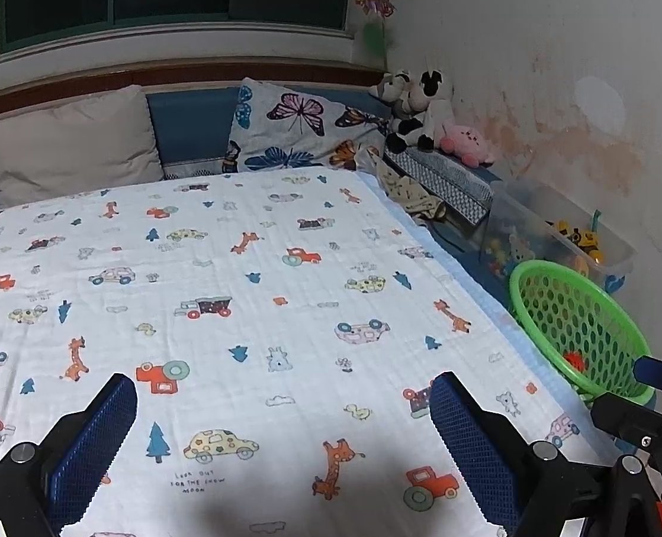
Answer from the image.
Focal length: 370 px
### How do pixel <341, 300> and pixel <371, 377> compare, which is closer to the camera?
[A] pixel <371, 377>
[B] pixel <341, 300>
A

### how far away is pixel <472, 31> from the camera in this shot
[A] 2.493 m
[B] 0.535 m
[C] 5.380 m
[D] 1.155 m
D

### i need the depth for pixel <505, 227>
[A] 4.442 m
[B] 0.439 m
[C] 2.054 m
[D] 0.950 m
D

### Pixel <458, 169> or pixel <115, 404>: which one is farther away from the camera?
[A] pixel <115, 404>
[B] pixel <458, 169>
B

